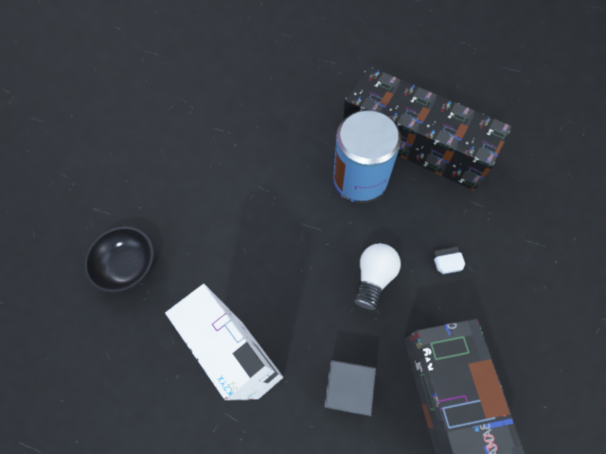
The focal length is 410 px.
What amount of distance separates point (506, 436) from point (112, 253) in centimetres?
49.1

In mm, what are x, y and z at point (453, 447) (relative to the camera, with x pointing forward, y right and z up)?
(381, 139, -205)

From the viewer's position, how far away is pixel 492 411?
15.41 inches

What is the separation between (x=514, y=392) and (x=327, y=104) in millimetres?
453

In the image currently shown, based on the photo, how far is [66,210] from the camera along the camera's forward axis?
0.568m

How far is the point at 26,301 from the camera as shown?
520 millimetres

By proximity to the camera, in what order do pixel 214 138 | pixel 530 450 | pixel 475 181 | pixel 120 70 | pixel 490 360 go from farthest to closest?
1. pixel 120 70
2. pixel 214 138
3. pixel 475 181
4. pixel 530 450
5. pixel 490 360

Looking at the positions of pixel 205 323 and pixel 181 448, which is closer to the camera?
pixel 205 323

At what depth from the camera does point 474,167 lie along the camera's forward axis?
0.519m

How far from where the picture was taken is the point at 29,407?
0.471 metres

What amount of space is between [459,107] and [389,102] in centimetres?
9.0

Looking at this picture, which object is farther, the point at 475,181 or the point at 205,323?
the point at 475,181

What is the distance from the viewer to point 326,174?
1.893 ft

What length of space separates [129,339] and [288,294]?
200 millimetres

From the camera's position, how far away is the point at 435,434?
16.82 inches

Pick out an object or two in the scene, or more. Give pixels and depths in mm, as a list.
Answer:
- plug (449, 260): 511 mm
- box (223, 346): 311 mm
- bowl (118, 259): 533 mm

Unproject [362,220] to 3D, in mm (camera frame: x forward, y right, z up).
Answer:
(548, 79, 8)

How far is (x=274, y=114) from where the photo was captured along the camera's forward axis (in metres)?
0.619
